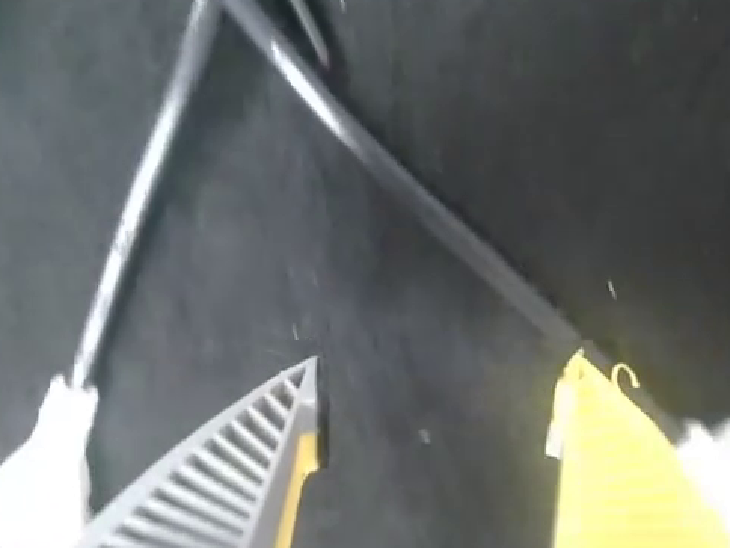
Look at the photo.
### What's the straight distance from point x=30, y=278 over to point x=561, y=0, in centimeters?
11.7 centimeters

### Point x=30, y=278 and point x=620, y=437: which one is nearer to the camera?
point x=620, y=437

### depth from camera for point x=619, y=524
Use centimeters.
8.7 centimeters

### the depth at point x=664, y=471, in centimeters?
9.5 centimeters

